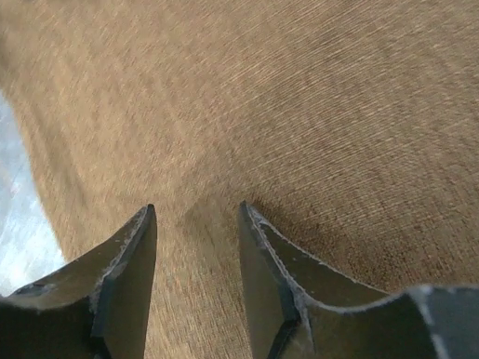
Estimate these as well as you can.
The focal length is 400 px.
end effector tip to the plain brown soft-cloth napkin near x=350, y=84 distance (cm) = 7.0
